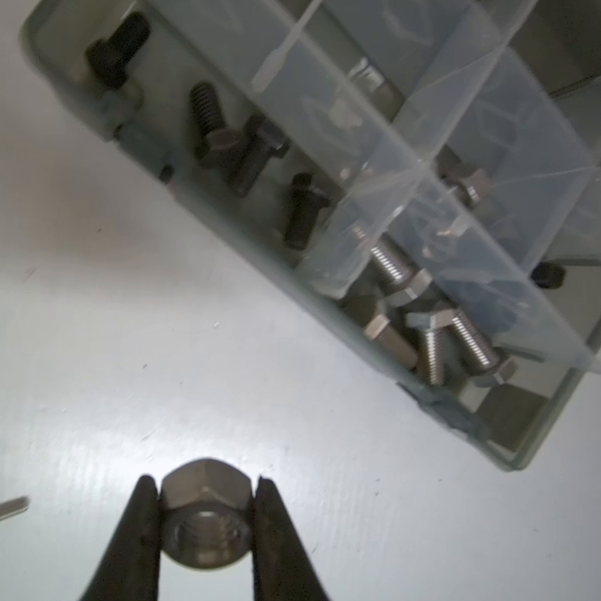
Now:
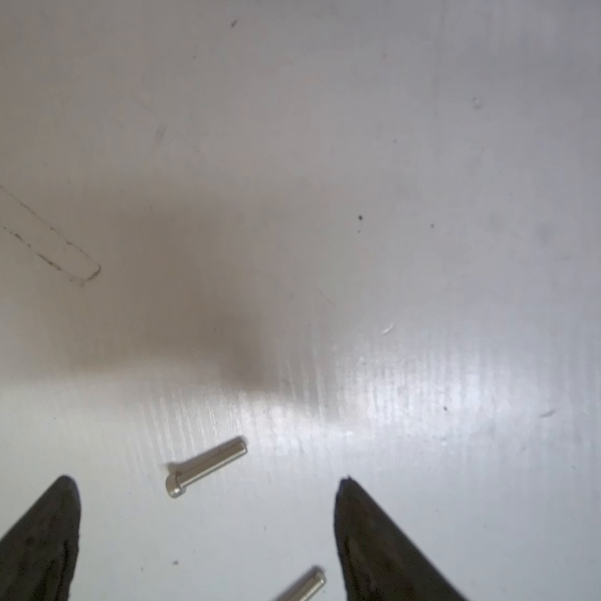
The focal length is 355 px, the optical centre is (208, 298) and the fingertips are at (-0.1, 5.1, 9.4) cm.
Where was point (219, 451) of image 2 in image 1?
[4, 507]
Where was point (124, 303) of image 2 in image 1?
out of view
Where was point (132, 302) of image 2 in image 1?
out of view
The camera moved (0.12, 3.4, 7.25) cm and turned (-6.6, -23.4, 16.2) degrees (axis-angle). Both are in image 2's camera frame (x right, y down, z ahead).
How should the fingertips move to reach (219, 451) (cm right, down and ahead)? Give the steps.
In image 1: (4, 507)
Lens distortion: small
With the camera's turn undone = (4, 507) rotated by (6.6, 23.4, -16.2) degrees = (221, 460)
Disparity in y = 460 - 451 = 9 px, too small to triangulate
Estimated depth ≈ 14.0 cm
Right of the camera ≈ 0.4 cm
Down from the camera ≈ 5.7 cm
From the fingertips = (right, down, depth) - fingertips = (0.4, 5.7, 14.0) - (-0.1, 5.1, 9.4) = (0.5, 0.6, 4.6) cm
If I closed now, would that point be between the fingertips? no
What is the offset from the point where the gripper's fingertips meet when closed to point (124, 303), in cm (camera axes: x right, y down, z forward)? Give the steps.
In image 1: out of view, so can't triangulate
Estimated depth ≈ 13.5 cm
Right of the camera = (x - centre x) · depth / focal length = (124 - 208) · 13.5 / 355 = -3.2 cm
Down from the camera = (y - centre y) · depth / focal length = (303 - 298) · 13.5 / 355 = 0.2 cm
From the fingertips = (right, down, depth) - fingertips = (-3.2, 0.2, 13.5) - (-0.1, 5.1, 9.4) = (-3.1, -4.9, 4.1) cm
If I closed now, would that point be between the fingertips? no
